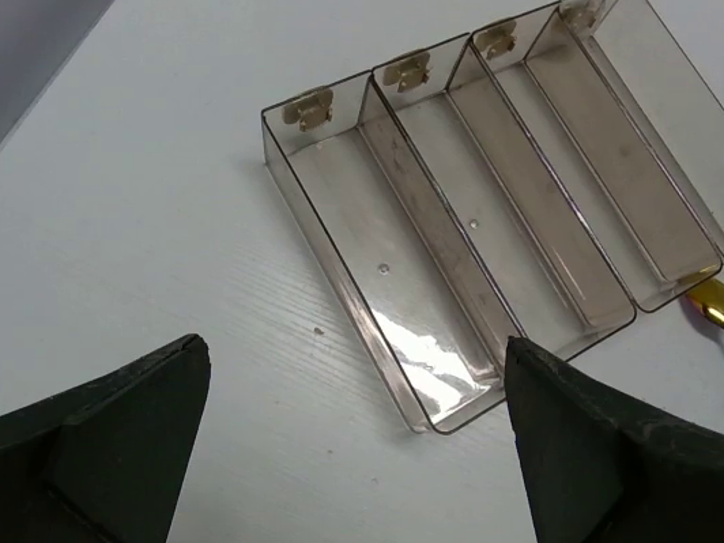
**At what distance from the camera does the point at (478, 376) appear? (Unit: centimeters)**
The camera is 37.3 cm from the point at (478, 376).

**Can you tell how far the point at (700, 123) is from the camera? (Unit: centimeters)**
I'd say 41.4 cm.

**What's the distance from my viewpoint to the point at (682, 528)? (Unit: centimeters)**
It's roughly 6.1 cm from the lens.

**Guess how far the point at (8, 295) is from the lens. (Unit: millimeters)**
Somewhere near 347 mm.

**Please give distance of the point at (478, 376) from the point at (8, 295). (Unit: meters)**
I get 0.317 m.

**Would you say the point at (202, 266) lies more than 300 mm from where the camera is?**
yes

